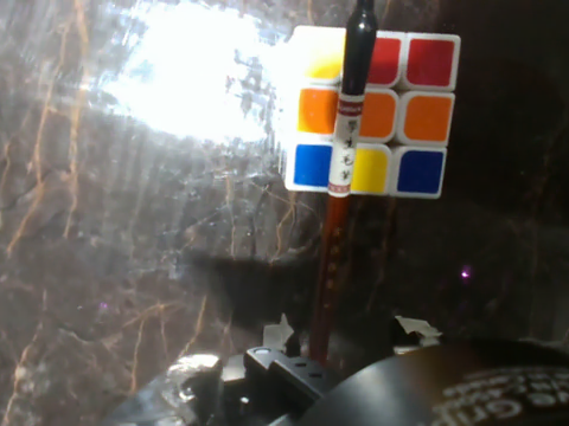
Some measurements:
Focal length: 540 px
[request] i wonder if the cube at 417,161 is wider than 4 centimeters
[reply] nope
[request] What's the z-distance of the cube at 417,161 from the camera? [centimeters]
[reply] 18.6
